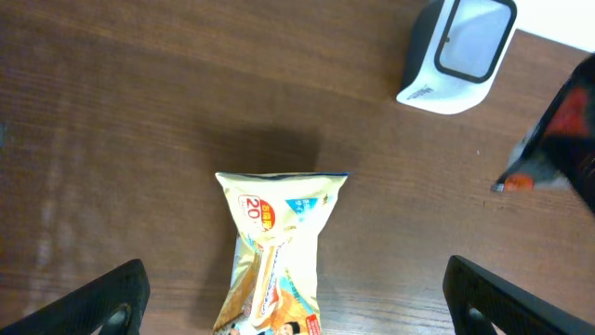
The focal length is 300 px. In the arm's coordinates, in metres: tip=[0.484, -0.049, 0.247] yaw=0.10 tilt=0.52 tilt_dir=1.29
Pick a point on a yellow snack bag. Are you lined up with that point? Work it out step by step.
Yellow snack bag: at (282, 204)
Where the gripper would land: (255, 209)
Offset right in the image ≈ 0.026 m
Offset up in the image ≈ 0.004 m
Image right, in the arm's axes = (cos(yaw), sin(yaw)) = (cos(0.10), sin(0.10)) = (0.995, 0.100)
Image up, in the arm's axes = (-sin(yaw), cos(yaw)) = (-0.100, 0.995)
Move = offset right × image right + offset up × image up = 0.026 × (0.995, 0.100) + 0.004 × (-0.100, 0.995) = (0.025, 0.007) m
New position = tip + move = (0.484, -0.049) + (0.025, 0.007) = (0.509, -0.042) m
Length of the move = √(0.025² + 0.007²) = 0.026 m
Lined up (within 0.02 m)? 0.026 ≥ 0.02, so no
